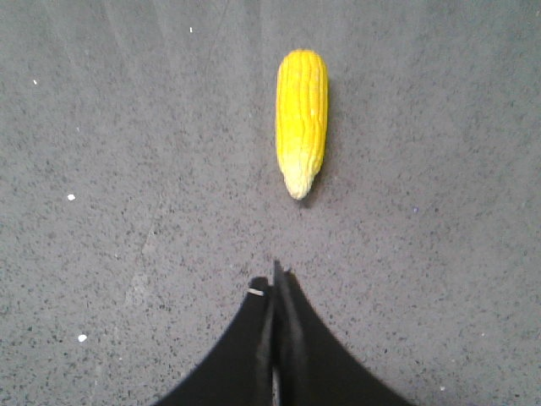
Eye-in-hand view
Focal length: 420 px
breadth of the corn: 4.6 cm
